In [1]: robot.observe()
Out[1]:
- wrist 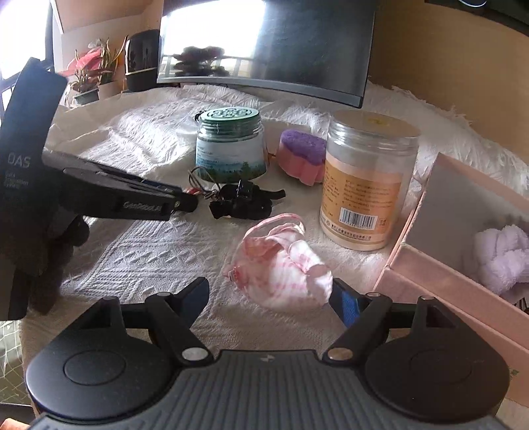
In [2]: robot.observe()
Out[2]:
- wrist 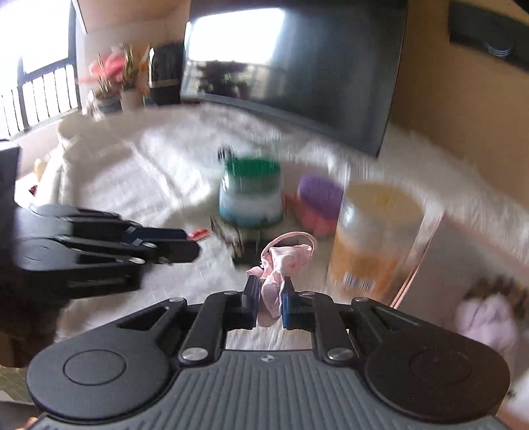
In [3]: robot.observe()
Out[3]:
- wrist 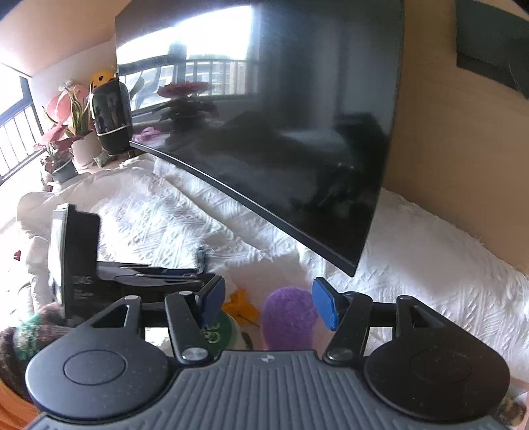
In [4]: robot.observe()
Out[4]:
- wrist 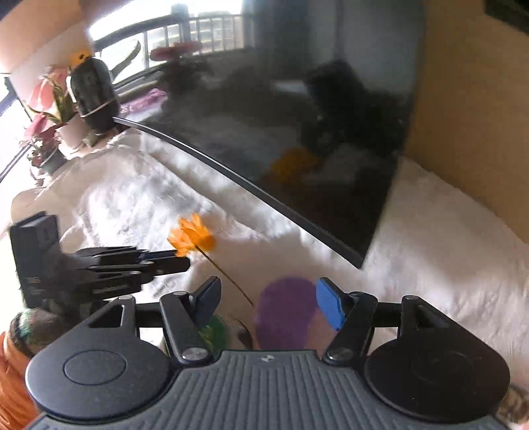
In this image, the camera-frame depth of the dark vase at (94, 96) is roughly 52.8 cm.
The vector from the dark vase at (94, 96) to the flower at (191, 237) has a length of 61.9 cm.
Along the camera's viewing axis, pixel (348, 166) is 15.4 cm out.
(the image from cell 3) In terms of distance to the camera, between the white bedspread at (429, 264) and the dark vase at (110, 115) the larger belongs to the dark vase.
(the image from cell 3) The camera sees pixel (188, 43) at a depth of 27.1 cm.
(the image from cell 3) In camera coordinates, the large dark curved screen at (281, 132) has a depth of 23.7 cm.
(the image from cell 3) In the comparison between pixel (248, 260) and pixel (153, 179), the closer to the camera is pixel (248, 260).
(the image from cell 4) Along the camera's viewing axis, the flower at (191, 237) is 29.6 cm out.
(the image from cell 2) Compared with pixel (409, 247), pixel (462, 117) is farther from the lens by 9.1 cm.
